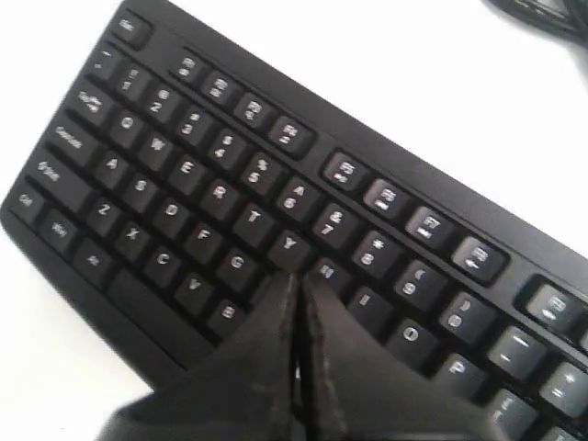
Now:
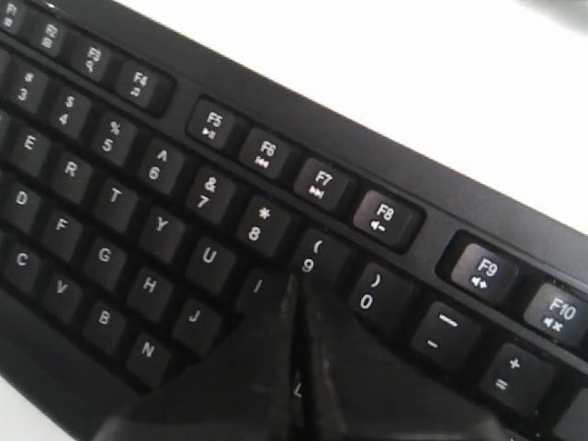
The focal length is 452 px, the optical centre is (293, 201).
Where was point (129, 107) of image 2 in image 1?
[275, 150]
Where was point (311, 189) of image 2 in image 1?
[421, 230]
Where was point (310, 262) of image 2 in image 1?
[412, 286]
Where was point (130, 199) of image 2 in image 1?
[267, 222]
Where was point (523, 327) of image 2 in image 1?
[579, 352]
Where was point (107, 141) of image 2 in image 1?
[254, 174]
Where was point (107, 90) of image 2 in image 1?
[259, 135]
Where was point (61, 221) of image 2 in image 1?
[203, 232]
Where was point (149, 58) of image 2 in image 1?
[297, 115]
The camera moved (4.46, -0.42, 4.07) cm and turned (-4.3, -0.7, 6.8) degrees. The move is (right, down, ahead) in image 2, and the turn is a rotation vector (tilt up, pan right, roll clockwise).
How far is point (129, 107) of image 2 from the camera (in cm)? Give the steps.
Match in image 1: (275, 150)
Lens distortion: small
With the camera's turn undone = (275, 150) rotated by (4.3, 0.7, -6.8) degrees = (272, 118)
Parallax in x = 272 - 129 = 143 px
Pixels from centre = 272 - 293 = -21 px
Depth = (focal length * move right - pixels from centre * move ahead) / parallax = (452 * 4.46 - (-21) * 4.07) / 143 = (2015.92 - (-85.47)) / 143 = 2101.39 / 143 = 14.7 cm
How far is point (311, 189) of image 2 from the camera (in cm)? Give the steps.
Match in image 1: (421, 230)
Lens distortion: small
With the camera's turn undone = (421, 230) rotated by (4.3, 0.7, -6.8) degrees = (427, 180)
Parallax in x = 427 - 311 = 116 px
Pixels from centre = 427 - 293 = 134 px
Depth = (focal length * move right - pixels from centre * move ahead) / parallax = (452 * 4.46 - 134 * 4.07) / 116 = (2015.92 - 545.38) / 116 = 1470.54 / 116 = 12.7 cm
